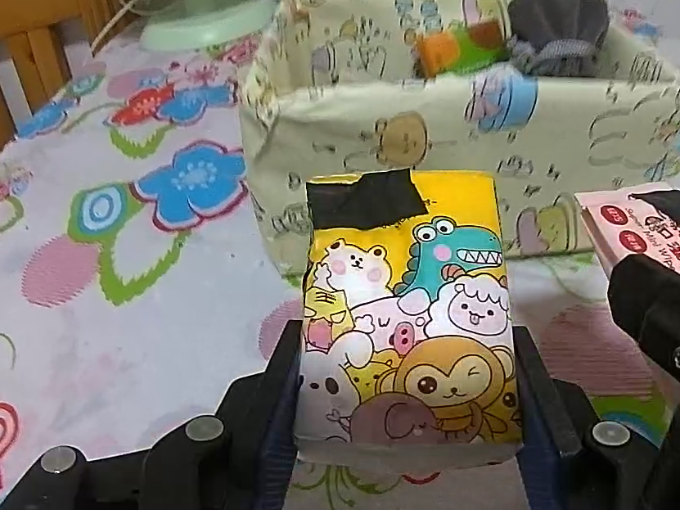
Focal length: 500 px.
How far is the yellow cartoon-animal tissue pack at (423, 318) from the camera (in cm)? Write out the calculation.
True span: about 4.7 cm
Opposite edges: (301, 328), (511, 311)
Span in pixels = sqrt((511 - 301)^2 + (328 - 311)^2) = 211 px
Depth = focal length * true span / span in pixels = 500 * 4.7 / 211 = 11.1 cm
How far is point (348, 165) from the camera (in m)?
0.204
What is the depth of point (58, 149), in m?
0.344
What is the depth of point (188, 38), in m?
0.499
